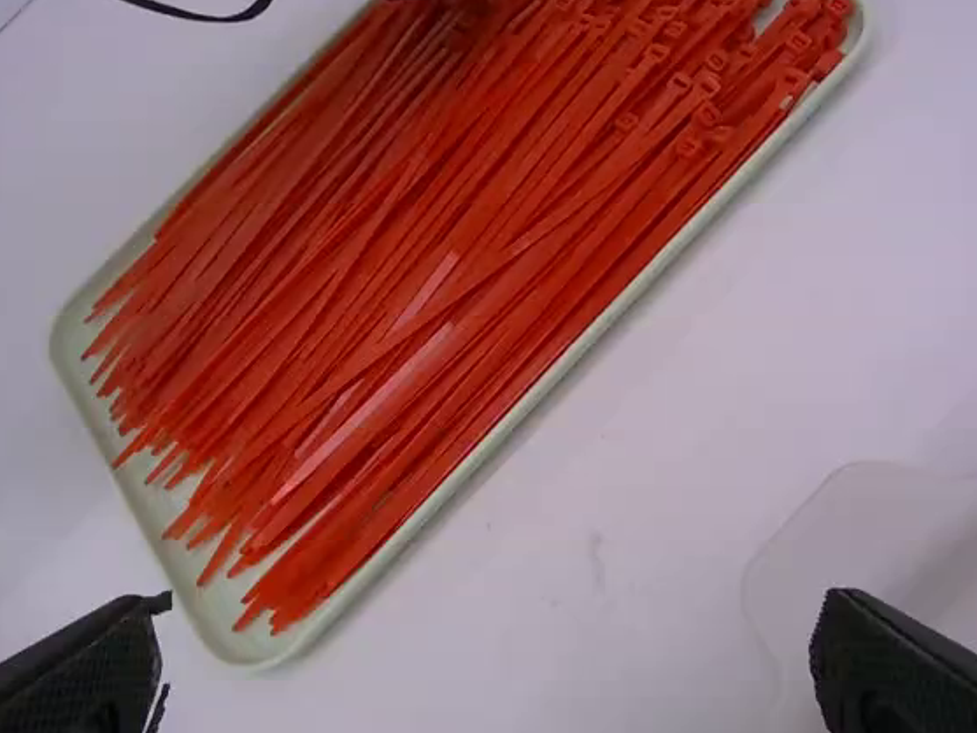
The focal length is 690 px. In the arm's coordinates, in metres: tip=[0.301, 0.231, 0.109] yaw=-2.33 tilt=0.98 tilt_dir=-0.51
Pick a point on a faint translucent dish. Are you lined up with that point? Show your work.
Faint translucent dish: pixel (879, 539)
Going straight down, the gripper lands at: (655, 689)
Gap right in the picture ≈ 0.067 m
Gap up in the picture ≈ 0.030 m
Picture right, in the arm's axes = (cos(yaw), sin(yaw)) = (cos(-2.33), sin(-2.33)) = (-0.688, -0.725)
Picture up, in the arm's axes = (-sin(yaw), cos(yaw)) = (0.725, -0.688)
Move = gap right * picture right + gap up * picture up = 0.067 * (-0.688, -0.725) + 0.030 * (0.725, -0.688) = (-0.024, -0.069) m
New position = tip + move = (0.301, 0.231) + (-0.024, -0.069) = (0.277, 0.162) m
Distance to move = sqrt((-0.024)^2 + (-0.069)^2) = 0.073 m
Lined up (within 0.02 m)? 0.073 >= 0.02, so no
